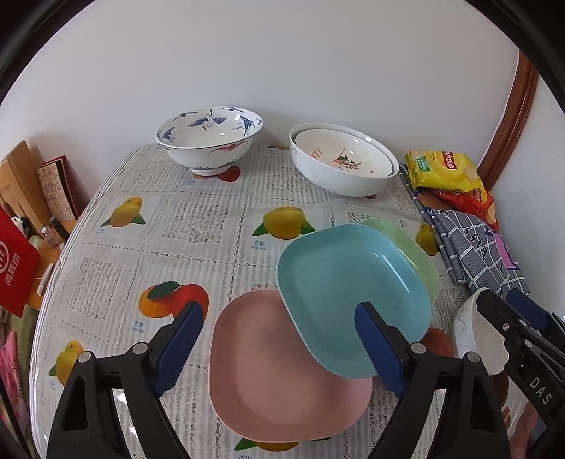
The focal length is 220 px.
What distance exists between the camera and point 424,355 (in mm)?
61

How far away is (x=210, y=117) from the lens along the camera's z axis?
0.36m

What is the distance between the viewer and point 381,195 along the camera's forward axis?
0.37 metres

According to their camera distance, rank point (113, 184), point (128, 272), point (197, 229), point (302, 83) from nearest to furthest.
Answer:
1. point (128, 272)
2. point (197, 229)
3. point (113, 184)
4. point (302, 83)

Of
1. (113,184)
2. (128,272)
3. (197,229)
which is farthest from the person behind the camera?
(113,184)

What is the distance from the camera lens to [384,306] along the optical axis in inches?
7.58

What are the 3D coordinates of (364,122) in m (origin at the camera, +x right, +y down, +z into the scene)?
(0.188, -0.272, 0.396)

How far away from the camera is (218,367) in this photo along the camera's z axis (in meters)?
0.16

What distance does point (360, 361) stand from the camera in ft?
0.49

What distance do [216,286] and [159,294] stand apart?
0.07 m

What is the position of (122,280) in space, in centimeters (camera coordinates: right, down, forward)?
(-19.2, 4.2, 21.4)

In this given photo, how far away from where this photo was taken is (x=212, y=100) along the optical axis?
1.170 ft

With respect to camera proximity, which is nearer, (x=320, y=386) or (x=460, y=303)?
(x=320, y=386)

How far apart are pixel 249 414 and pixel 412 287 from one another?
20.0 centimetres

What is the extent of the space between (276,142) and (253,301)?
365 millimetres

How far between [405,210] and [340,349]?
1.007 feet

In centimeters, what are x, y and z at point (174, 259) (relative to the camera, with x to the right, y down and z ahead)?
(-12.7, 1.7, 24.1)

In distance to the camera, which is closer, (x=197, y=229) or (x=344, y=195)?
(x=197, y=229)

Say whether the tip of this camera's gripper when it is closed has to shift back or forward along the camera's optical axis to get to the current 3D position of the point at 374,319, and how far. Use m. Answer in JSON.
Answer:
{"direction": "back", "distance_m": 0.042}

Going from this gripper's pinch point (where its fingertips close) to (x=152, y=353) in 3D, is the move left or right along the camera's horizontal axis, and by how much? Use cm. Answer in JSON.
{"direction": "left", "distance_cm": 4.7}

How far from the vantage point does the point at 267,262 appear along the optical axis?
0.26 metres

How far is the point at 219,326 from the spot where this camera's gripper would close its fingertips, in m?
0.08

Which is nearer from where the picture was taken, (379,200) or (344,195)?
(344,195)

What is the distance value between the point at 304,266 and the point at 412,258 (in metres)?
0.17

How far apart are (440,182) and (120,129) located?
0.73 meters

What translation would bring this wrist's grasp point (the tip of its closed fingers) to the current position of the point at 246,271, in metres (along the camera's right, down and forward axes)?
(-0.037, -0.006, 0.116)

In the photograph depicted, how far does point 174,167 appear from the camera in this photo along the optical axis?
353 millimetres
